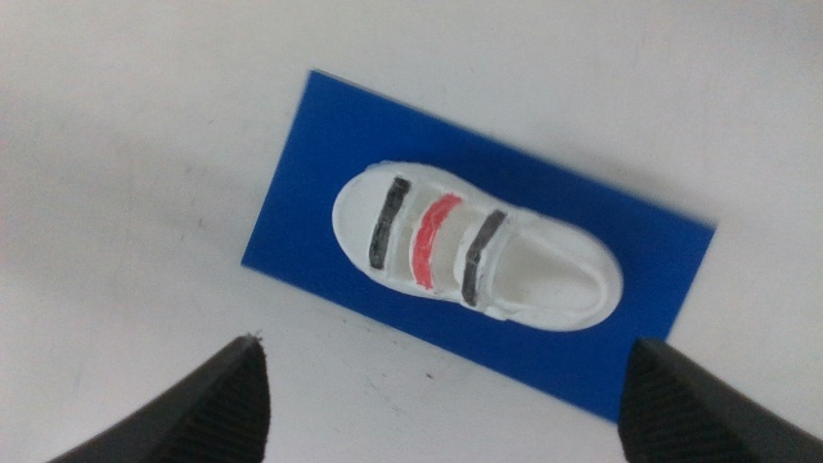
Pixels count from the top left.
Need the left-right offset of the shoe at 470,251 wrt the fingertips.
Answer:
0.017 m right
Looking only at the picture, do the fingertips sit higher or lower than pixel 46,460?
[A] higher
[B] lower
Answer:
A
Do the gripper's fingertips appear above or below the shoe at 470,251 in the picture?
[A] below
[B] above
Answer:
A
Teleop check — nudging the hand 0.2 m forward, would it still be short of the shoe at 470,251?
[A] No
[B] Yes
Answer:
A
